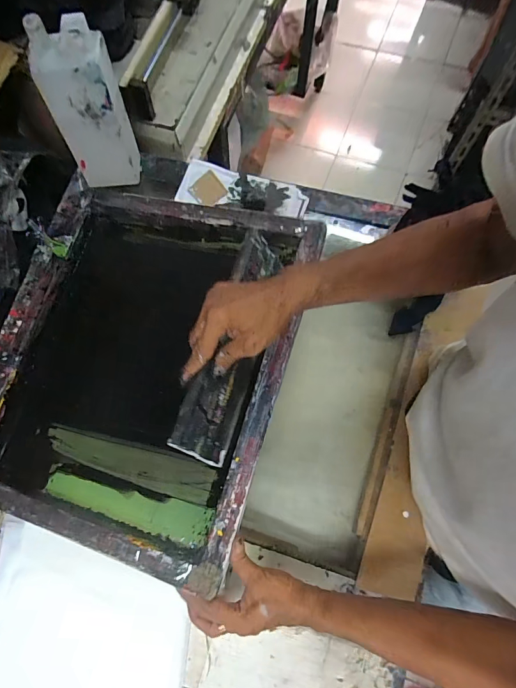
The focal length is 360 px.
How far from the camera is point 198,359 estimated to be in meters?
0.380

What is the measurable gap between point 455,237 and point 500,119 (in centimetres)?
109.2

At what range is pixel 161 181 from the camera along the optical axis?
0.664 m

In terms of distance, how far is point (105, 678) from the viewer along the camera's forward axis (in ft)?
1.251

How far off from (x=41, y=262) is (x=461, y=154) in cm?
126.9

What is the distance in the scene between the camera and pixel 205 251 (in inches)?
22.85

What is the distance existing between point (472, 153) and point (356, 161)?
62.4 centimetres

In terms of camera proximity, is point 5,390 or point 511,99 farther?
point 511,99

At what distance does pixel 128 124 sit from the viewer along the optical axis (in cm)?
60.5

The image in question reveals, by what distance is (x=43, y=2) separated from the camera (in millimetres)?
662

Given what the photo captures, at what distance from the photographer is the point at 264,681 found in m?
0.401

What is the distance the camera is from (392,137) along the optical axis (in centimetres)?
177.7

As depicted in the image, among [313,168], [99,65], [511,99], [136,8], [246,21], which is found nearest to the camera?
[99,65]

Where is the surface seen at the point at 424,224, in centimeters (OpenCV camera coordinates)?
(16.7, -11.3, 42.1)

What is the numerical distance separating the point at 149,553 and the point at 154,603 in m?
0.131

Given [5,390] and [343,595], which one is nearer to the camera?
[343,595]

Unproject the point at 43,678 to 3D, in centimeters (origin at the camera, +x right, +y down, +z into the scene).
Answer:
(-27.7, 43.5, 36.8)

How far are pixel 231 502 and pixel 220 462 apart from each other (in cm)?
5.2

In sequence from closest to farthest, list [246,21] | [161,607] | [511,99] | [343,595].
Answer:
1. [343,595]
2. [161,607]
3. [246,21]
4. [511,99]

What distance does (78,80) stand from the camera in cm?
49.6

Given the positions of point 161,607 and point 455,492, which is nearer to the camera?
point 455,492

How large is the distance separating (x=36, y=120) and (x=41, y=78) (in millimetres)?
277

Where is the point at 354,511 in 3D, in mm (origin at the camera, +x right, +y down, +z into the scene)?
(137, 255, 511)
